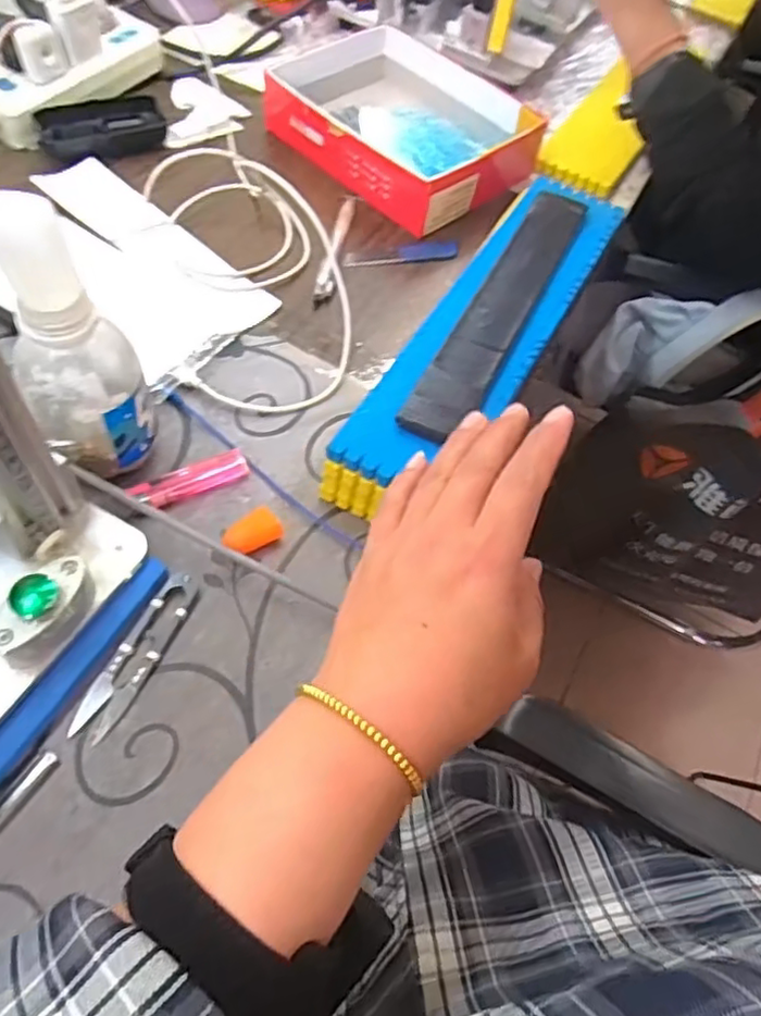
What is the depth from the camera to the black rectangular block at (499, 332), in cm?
49.6
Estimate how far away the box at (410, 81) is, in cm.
65.0
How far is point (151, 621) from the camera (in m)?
0.383
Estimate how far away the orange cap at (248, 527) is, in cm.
42.9
